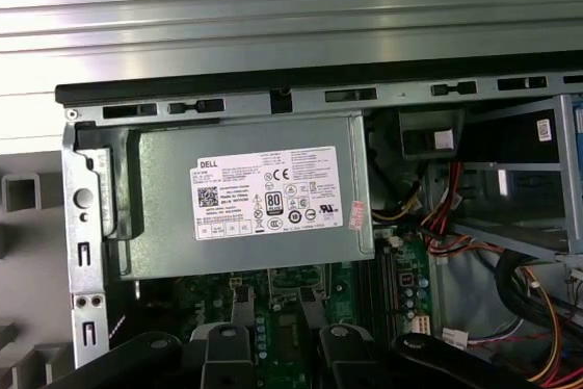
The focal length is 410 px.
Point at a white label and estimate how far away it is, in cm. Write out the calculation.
Location: (272, 191)
Edge pixels: (192, 199), (339, 186)
Size in the image = √((339 - 192)² + (199 - 186)²) = 148 px
True size ≈ 7.7 cm
Distance from the camera = focal length · true size / size in the image = 410 · 7.7 / 148 = 21.3 cm
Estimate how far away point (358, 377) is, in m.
0.09
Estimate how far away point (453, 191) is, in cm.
31.6
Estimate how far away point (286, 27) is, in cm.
38.2
